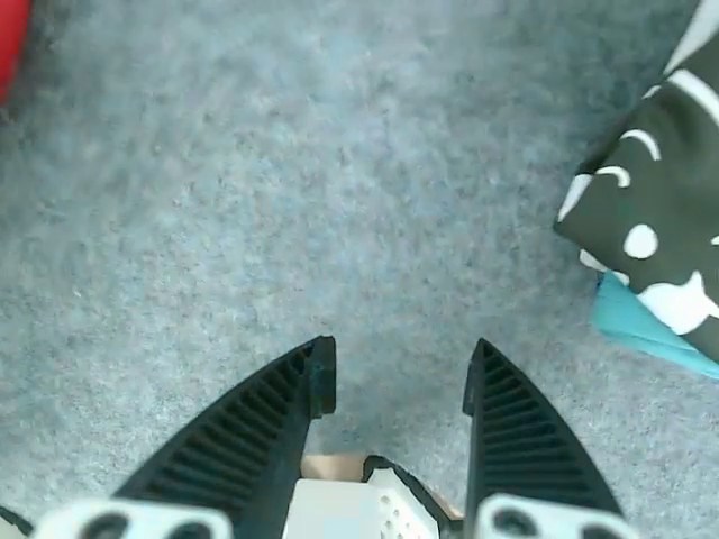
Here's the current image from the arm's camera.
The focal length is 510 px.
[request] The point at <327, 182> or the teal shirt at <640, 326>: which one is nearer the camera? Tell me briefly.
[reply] Closer: the teal shirt at <640, 326>
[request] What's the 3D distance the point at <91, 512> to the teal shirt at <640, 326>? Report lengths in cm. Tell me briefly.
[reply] Just about 17.6 centimetres.
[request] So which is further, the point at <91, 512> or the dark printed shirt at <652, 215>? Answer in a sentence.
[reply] The dark printed shirt at <652, 215>, it's more distant.
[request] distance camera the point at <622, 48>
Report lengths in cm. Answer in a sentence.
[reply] It's about 19.1 centimetres away.
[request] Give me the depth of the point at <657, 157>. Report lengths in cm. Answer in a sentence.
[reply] It's roughly 16.1 centimetres from the lens.
